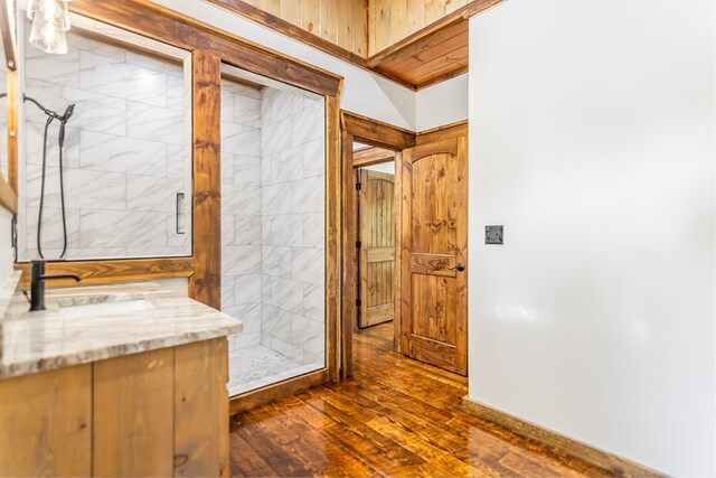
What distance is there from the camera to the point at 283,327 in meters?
3.48

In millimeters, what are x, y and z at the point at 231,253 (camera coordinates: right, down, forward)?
(-1273, 146, 3656)

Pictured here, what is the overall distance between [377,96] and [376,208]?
1.65m

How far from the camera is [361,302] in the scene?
448 centimetres

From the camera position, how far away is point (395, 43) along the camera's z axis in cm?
287

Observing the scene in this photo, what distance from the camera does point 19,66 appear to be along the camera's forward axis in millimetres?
1705

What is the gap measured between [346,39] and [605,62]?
1.90 metres

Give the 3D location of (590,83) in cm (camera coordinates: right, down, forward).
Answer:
(121, -81, 190)

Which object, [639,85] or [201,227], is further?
[201,227]

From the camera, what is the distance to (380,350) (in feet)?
12.0

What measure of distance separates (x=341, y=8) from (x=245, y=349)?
324 centimetres

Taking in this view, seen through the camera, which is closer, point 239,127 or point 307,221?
point 307,221

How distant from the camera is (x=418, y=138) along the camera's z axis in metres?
3.52

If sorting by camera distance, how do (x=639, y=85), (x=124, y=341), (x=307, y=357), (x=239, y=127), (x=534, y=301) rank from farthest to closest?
1. (x=239, y=127)
2. (x=307, y=357)
3. (x=534, y=301)
4. (x=639, y=85)
5. (x=124, y=341)

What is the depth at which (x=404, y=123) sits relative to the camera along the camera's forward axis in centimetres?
343

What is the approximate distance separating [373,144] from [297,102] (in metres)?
0.81

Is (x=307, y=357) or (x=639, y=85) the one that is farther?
(x=307, y=357)

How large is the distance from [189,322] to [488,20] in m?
2.43

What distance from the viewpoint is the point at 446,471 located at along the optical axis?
1.78m

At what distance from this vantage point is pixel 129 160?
3.01m

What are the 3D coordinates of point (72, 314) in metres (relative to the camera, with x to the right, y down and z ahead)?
(-1.09, 0.29, 1.39)

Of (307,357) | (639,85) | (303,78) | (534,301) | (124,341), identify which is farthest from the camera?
(307,357)

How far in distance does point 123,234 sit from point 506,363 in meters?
3.04
